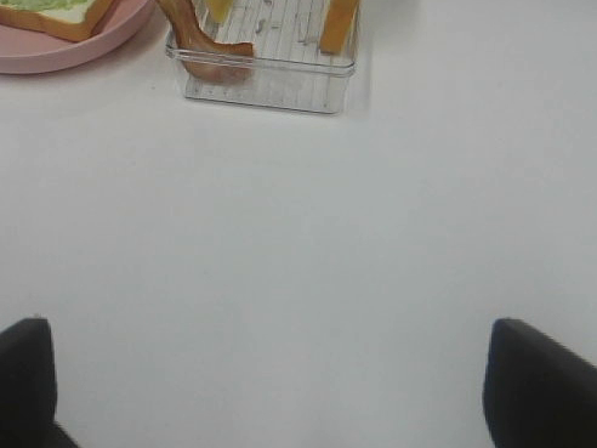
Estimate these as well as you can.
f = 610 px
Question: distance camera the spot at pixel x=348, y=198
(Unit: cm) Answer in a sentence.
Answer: In camera coordinates, the spot at pixel x=348, y=198 has a depth of 39.9 cm.

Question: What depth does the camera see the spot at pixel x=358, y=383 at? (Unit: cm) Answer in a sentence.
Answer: From where the picture was taken, the spot at pixel x=358, y=383 is about 33.2 cm away.

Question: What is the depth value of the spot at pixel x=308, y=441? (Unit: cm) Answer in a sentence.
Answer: The estimated depth of the spot at pixel x=308, y=441 from the camera is 31.3 cm.

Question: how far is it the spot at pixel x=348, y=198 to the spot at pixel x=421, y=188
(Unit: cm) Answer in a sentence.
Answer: As the crow flies, the spot at pixel x=348, y=198 to the spot at pixel x=421, y=188 is 5.0 cm.

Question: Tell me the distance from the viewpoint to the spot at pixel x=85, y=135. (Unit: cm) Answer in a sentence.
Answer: From the lens, the spot at pixel x=85, y=135 is about 41.6 cm away.

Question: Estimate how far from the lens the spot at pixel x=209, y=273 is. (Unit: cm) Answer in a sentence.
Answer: The z-distance from the camera to the spot at pixel x=209, y=273 is 36.2 cm.

